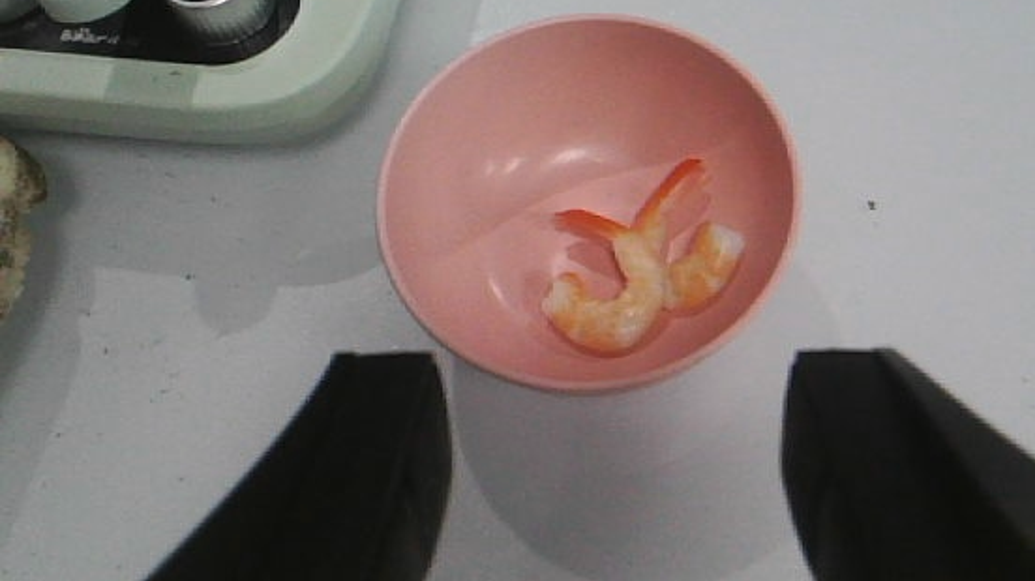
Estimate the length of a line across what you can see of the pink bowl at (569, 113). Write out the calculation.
Real span ≈ 13.3 cm
Opposite edges: (377, 203), (797, 203)
Span in pixels = 797 - 377 = 420 px
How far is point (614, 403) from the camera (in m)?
0.321
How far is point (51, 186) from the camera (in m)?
0.370
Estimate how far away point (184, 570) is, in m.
0.078
